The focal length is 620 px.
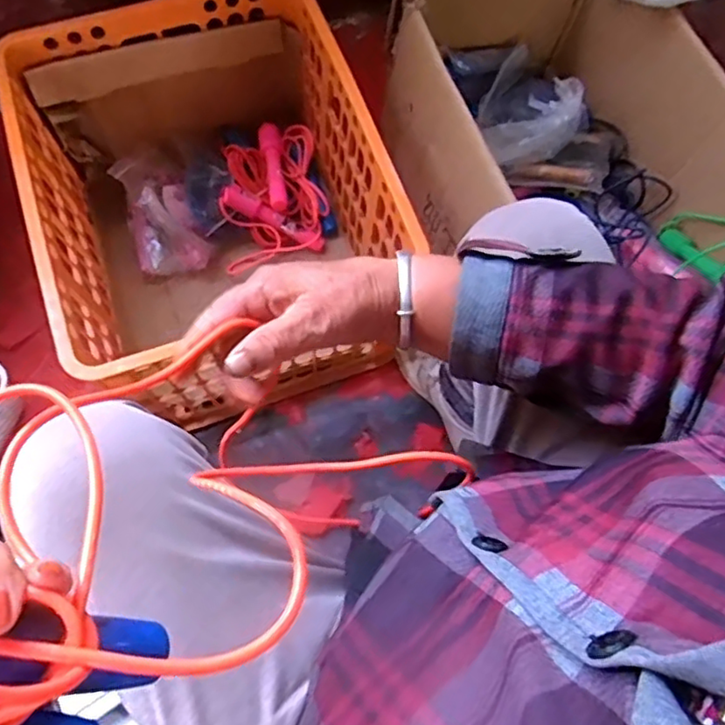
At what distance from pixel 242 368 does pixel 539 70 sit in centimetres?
88.5

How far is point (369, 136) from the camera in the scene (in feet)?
2.38

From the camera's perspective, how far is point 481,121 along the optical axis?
920mm

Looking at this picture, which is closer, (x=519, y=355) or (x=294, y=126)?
(x=519, y=355)

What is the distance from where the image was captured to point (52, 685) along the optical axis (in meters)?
0.18

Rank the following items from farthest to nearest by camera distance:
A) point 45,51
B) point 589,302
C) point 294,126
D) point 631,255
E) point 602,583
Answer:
point 294,126 → point 631,255 → point 45,51 → point 589,302 → point 602,583

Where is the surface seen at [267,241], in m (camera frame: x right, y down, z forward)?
(-0.147, -0.186, 0.950)

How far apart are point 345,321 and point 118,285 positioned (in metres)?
0.70

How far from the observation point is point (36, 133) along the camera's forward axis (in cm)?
77.0

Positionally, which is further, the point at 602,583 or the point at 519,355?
the point at 519,355

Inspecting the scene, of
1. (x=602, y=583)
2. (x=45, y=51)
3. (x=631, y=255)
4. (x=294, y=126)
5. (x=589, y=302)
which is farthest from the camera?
(x=294, y=126)

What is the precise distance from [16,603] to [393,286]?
0.25 m

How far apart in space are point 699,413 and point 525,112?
2.412 feet

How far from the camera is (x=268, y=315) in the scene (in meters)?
0.37

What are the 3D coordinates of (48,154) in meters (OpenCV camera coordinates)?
(-0.407, -0.271, 0.794)

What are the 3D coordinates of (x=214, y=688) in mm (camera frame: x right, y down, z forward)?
(-91, 200, 384)

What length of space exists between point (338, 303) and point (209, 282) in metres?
0.65

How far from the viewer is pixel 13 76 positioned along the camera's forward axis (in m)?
0.75

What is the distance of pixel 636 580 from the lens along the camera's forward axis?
234mm

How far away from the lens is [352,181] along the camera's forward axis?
0.85m

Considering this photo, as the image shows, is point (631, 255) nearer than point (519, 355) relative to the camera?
No

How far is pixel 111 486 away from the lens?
14.99 inches

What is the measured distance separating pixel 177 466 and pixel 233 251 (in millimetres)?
590
